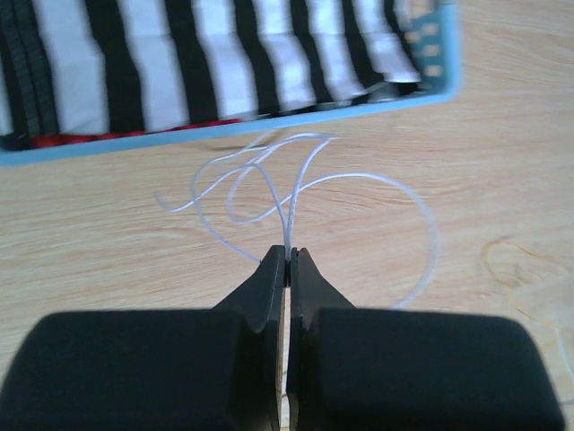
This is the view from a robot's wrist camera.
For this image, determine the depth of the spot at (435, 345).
I'd estimate 1.3 inches.
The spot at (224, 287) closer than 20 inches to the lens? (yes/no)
Yes
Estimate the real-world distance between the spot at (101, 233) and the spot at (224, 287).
Around 3.9 inches, point to point.
